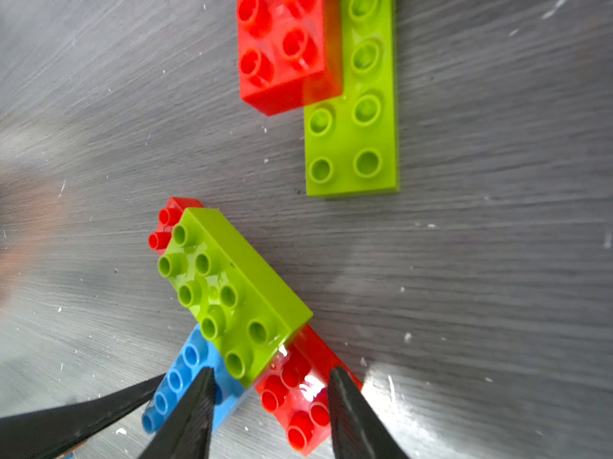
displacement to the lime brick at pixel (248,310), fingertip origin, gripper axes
Should be 11 millimeters to the left, 23 millimeters up and 9 millimeters forward.
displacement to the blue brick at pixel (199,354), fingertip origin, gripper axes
Should be 31 millimeters to the left, 1 millimeter up and 8 millimeters forward.
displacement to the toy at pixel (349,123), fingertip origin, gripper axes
Should be 25 millimeters to the right, 79 millimeters up and 35 millimeters forward.
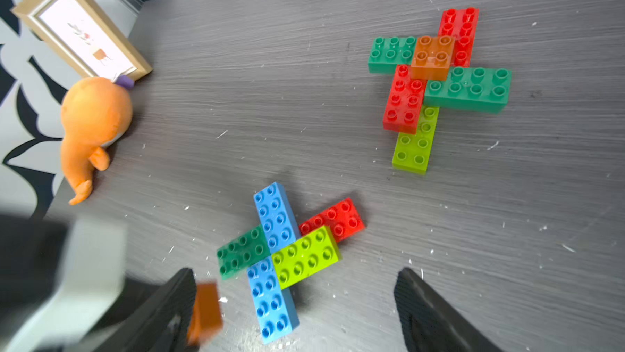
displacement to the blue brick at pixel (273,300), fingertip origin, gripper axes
Should be 26 millimeters to the left, 135 millimeters down and 74 millimeters forward.
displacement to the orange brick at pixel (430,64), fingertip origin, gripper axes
Should be 121 millimeters to the right, 53 millimeters up and 166 millimeters forward.
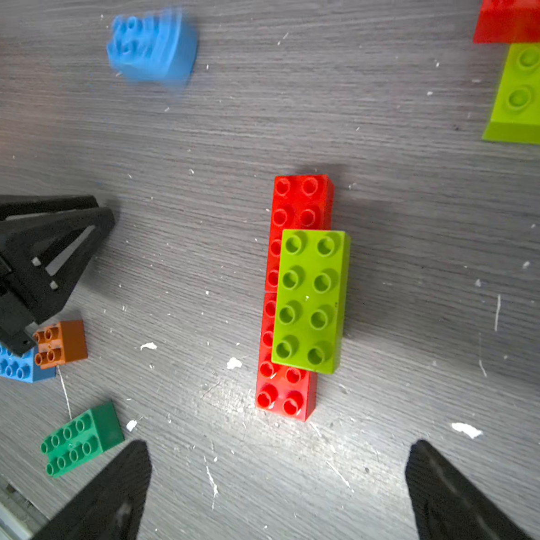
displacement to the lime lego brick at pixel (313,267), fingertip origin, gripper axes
Should be 13 millimeters to the right, 25 millimeters up and 74 millimeters forward.
